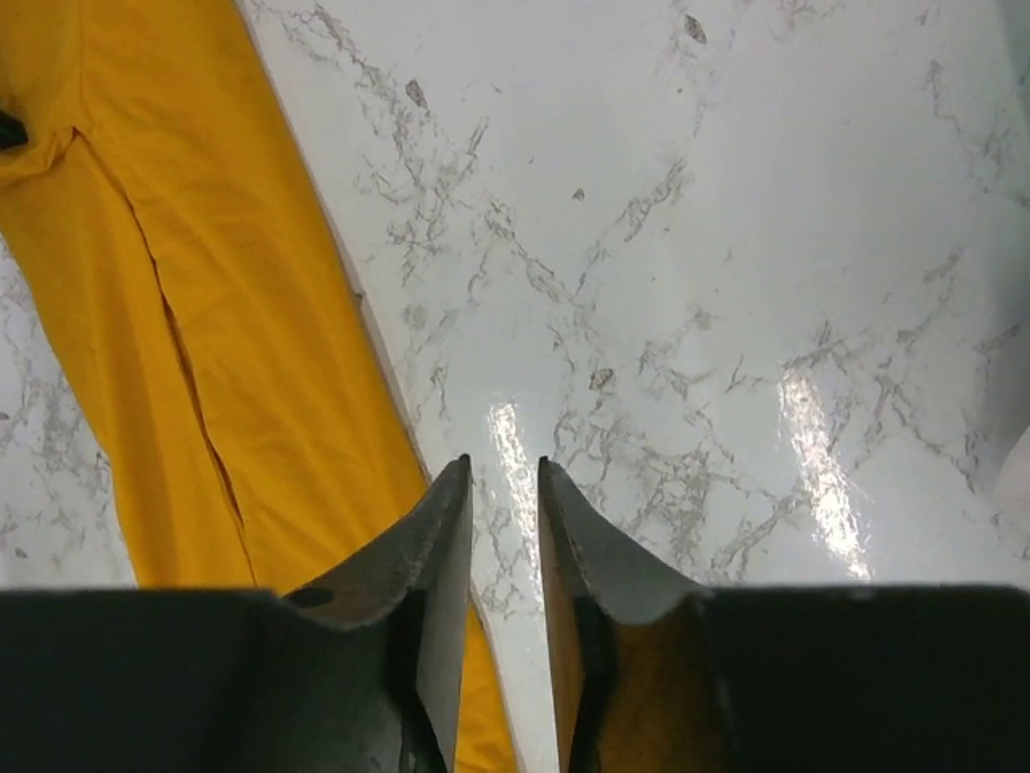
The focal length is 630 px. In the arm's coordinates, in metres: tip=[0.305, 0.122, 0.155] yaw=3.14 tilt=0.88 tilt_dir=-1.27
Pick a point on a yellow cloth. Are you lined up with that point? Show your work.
Yellow cloth: at (163, 224)
Going straight down, the gripper lands at: (611, 421)
Error right in the image ≈ -0.241 m
Error up in the image ≈ 0.103 m
Image right, in the arm's axes = (cos(yaw), sin(yaw)) = (cos(3.14), sin(3.14)) = (-1.000, 0.002)
Image up, in the arm's axes = (-sin(yaw), cos(yaw)) = (-0.002, -1.000)
Move = error right * image right + error up * image up = -0.241 * (-1.000, 0.002) + 0.103 * (-0.002, -1.000) = (0.241, -0.103) m
New position = tip + move = (0.305, 0.122) + (0.241, -0.103) = (0.546, 0.019) m
Length of the move = sqrt(0.241^2 + (-0.103)^2) = 0.262 m
Lined up (within 0.02 m)? 0.262 >= 0.02, so no
